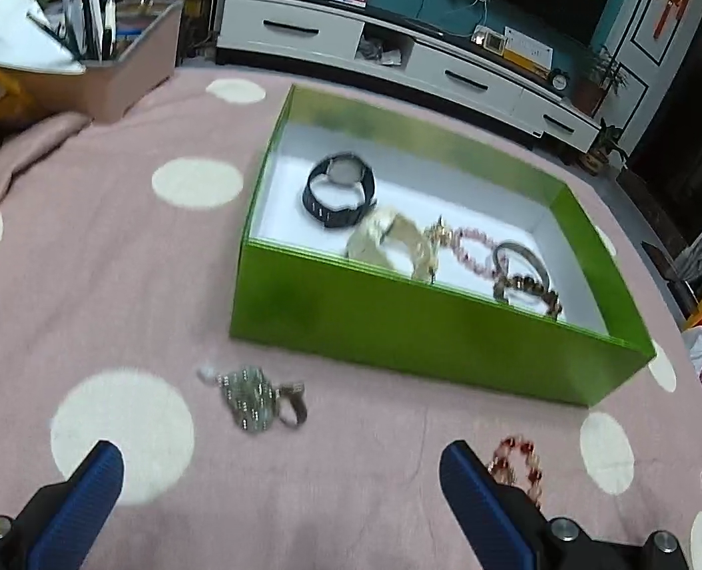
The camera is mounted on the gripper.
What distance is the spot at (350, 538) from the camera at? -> roughly 165 mm
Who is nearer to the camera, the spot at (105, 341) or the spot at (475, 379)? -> the spot at (105, 341)
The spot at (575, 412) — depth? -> roughly 267 mm
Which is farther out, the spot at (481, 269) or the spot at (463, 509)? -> the spot at (481, 269)
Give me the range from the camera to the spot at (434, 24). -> roughly 1805 mm
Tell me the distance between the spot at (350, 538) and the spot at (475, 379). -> roughly 123 mm
